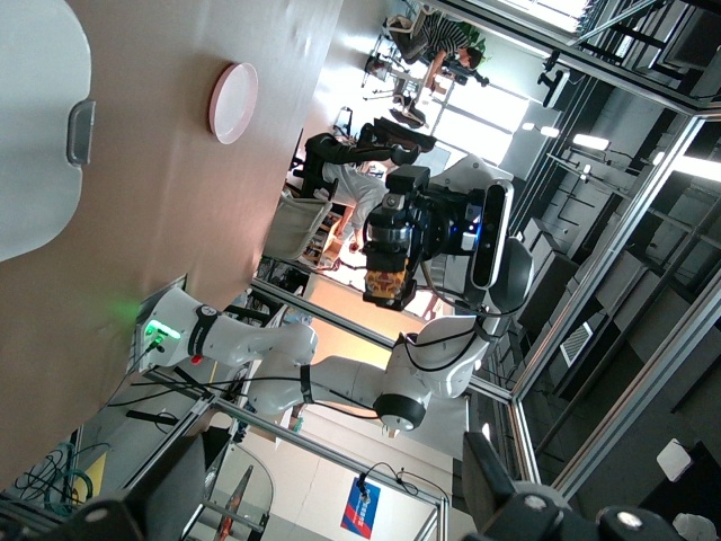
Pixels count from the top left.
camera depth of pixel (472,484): 13.5 cm.
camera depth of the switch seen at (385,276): 45.9 cm.
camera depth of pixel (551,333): 165.3 cm.
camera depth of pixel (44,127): 39.4 cm.
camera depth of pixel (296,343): 106.0 cm.
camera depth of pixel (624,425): 110.8 cm.
